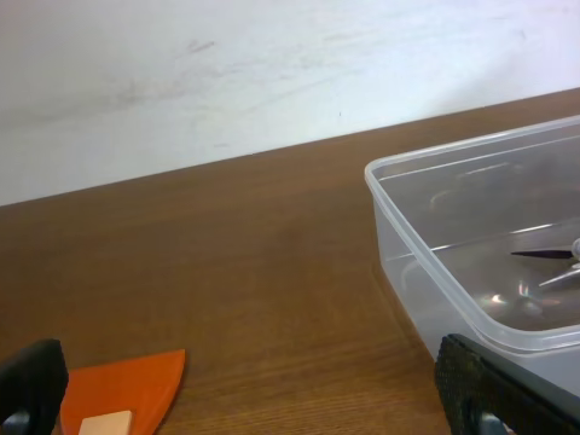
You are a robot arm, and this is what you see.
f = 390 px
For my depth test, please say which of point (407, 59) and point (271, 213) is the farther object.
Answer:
Point (407, 59).
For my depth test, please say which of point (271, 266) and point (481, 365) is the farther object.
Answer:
Point (271, 266).
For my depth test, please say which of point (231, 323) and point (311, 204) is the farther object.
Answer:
Point (311, 204).
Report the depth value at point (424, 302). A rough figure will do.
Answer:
27 cm.
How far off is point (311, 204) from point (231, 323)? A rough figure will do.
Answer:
19 cm.
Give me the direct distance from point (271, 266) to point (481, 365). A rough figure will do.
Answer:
30 cm.
